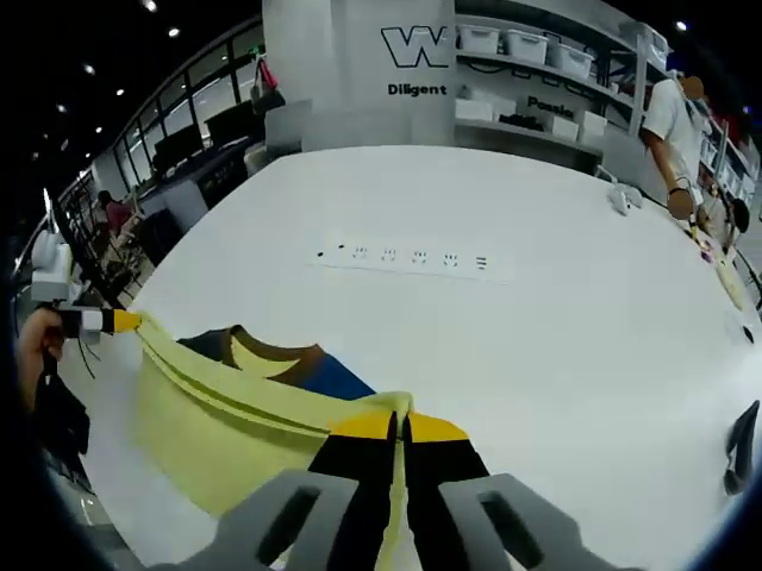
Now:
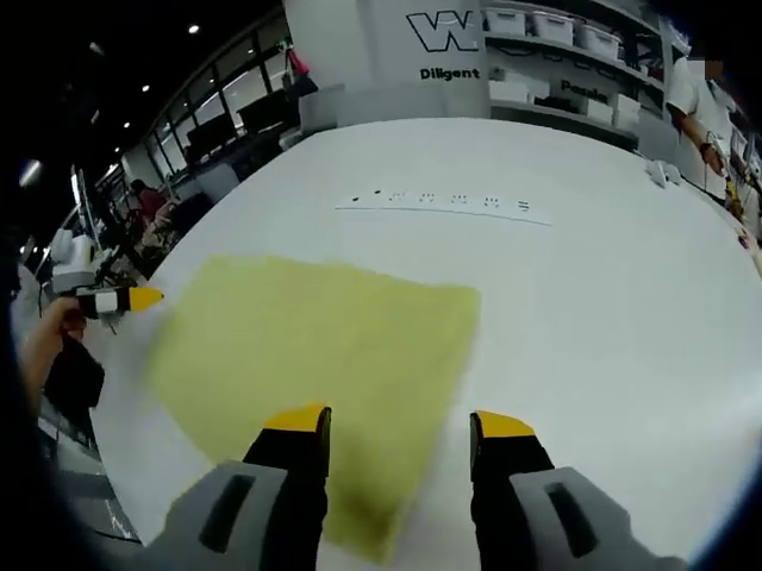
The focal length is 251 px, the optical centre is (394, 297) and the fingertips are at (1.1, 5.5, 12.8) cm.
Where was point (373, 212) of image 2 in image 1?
[336, 272]
